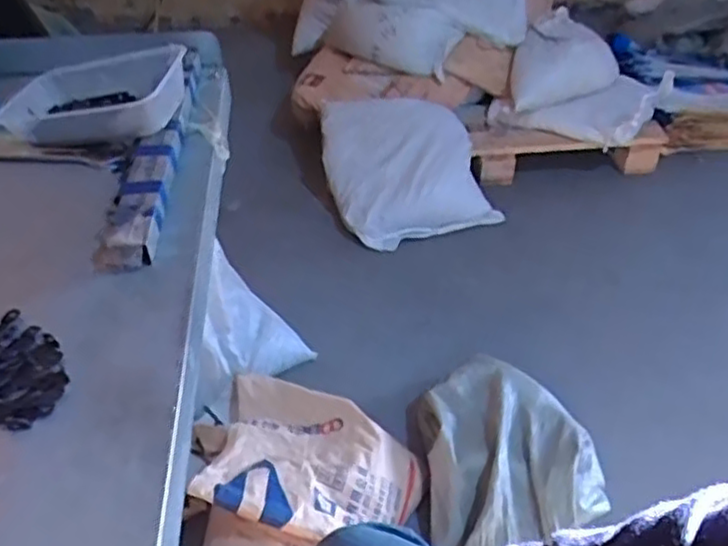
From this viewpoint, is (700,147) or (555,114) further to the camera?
(700,147)

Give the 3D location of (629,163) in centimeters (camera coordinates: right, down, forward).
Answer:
(80.4, -33.2, 211.5)

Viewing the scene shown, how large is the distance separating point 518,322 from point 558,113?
2.430ft

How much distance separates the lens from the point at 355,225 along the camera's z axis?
6.082ft

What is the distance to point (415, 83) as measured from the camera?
6.766 feet

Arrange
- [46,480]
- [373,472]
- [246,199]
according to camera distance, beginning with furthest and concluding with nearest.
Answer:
[246,199] > [373,472] > [46,480]

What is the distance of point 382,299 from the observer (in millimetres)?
1685

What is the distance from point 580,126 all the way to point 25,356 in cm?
188.3

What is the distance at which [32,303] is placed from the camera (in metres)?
0.490

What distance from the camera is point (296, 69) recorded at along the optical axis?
2771 mm

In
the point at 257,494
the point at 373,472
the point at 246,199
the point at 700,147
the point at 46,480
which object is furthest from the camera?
the point at 700,147

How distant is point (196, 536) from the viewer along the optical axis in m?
1.242

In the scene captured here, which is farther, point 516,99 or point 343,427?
point 516,99

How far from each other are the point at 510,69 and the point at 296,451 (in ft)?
4.370

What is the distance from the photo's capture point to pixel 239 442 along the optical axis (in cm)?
124.3

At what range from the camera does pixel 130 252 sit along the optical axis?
0.510 metres

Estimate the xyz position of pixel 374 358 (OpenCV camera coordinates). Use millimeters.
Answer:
(25, 196, 1623)

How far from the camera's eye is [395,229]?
184.4 cm

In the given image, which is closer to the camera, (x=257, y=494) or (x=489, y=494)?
(x=257, y=494)

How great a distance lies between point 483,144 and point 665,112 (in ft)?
2.525

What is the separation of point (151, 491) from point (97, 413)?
0.219ft

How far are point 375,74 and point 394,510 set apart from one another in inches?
52.22

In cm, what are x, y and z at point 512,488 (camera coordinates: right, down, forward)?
(25.8, 37.4, 121.9)
